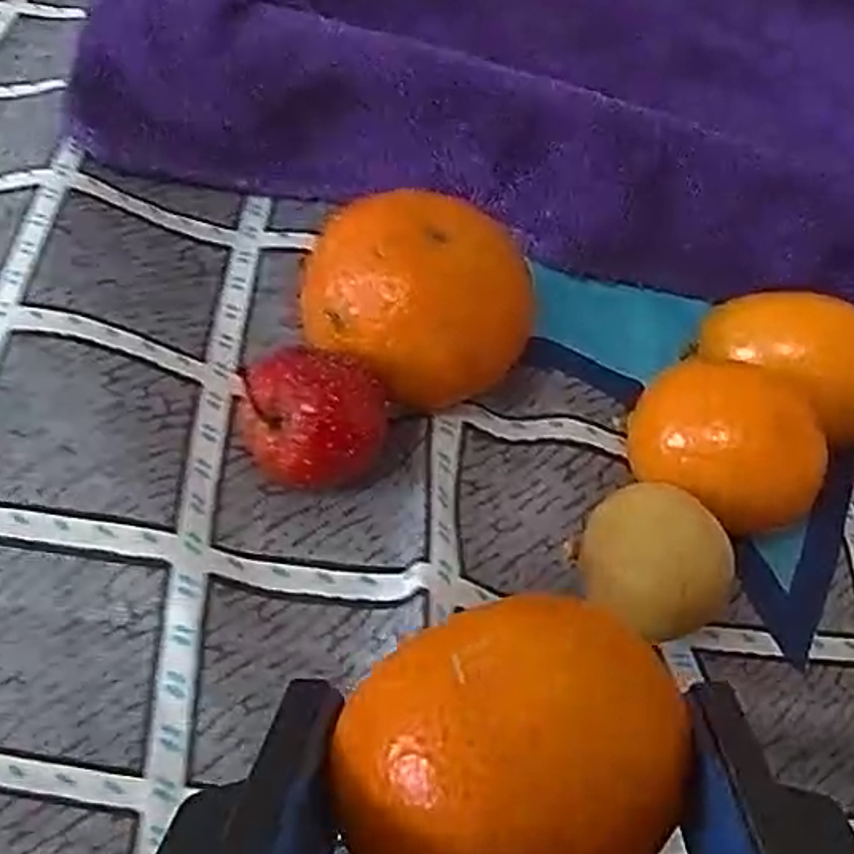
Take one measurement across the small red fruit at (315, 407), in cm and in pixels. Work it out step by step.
Actual size ≈ 2.2 cm
Edge pixels: (315, 348), (315, 488)
Size in the image = 488 - 348 = 140 px
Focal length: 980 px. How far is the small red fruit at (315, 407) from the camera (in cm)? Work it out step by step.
Depth = focal length × actual size / size in the image = 980 × 2.2 / 140 = 15.4 cm
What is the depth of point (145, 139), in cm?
18.6
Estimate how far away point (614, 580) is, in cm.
15.1
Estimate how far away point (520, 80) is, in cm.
18.7
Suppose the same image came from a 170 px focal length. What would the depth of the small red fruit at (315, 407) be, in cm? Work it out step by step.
Depth = focal length × actual size / size in the image = 170 × 2.2 / 140 = 2.7 cm
